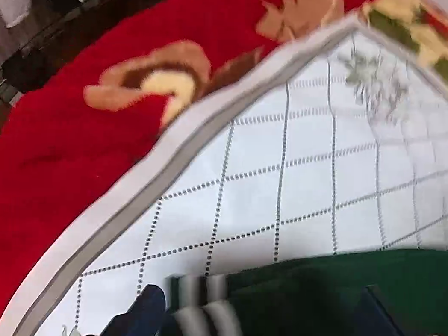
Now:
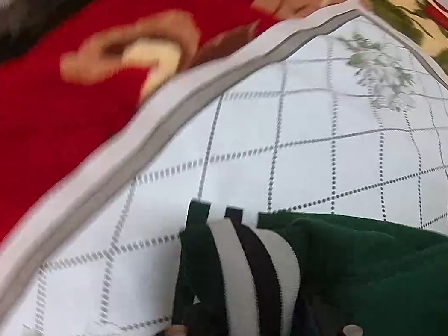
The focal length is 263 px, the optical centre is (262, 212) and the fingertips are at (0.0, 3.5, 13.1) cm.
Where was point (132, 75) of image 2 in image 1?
[152, 101]
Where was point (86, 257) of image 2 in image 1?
[121, 266]
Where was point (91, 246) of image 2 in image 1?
[126, 256]
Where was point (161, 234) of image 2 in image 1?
[187, 243]
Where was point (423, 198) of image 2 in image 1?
[418, 205]
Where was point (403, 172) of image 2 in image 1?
[399, 182]
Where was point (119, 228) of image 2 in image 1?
[149, 240]
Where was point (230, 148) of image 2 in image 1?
[242, 168]
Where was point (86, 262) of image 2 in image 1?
[121, 270]
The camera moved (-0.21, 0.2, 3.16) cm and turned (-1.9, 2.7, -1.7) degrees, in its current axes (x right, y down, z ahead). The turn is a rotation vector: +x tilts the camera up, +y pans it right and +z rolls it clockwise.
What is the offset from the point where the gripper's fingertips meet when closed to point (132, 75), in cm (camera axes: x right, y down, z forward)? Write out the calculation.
Same point in image 1: (152, 101)
Lens distortion: too large to triangulate
Depth ≈ 18.4 cm
Right of the camera ≈ -11.2 cm
Down from the camera ≈ -11.9 cm
From the fingertips = (right, down, depth) - fingertips = (-11.2, -11.9, 18.4) - (0.0, 3.5, 13.1) = (-11.2, -15.4, 5.3) cm
Would closing now pinch that exact spot? no
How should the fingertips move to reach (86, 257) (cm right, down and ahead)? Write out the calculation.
Same point in image 1: (121, 266)
Lens distortion: too large to triangulate
Depth ≈ 14.6 cm
Right of the camera ≈ -11.8 cm
Down from the camera ≈ 3.1 cm
From the fingertips = (right, down, depth) - fingertips = (-11.8, 3.1, 14.6) - (0.0, 3.5, 13.1) = (-11.8, -0.4, 1.5) cm
Would closing now pinch that exact spot? no
